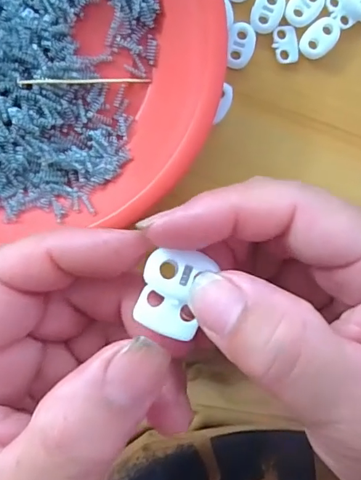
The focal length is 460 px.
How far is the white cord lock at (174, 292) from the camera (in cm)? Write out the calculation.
Edges: (194, 250), (161, 335)
Actual size: about 2.5 cm
Size in pixels = sqrt((194 - 161)^2 + (335 - 250)^2) = 91 px
Distance from the camera = focal length * actual size / size in pixels = 460 * 2.5 / 91 = 12.6 cm
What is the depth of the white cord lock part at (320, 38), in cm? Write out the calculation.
Edges: (303, 55), (338, 20)
Actual size: about 2.5 cm
Size in pixels = sqrt((338 - 303)^2 + (55 - 20)^2) = 49 px
Distance from the camera = focal length * actual size / size in pixels = 460 * 2.5 / 49 = 23.5 cm
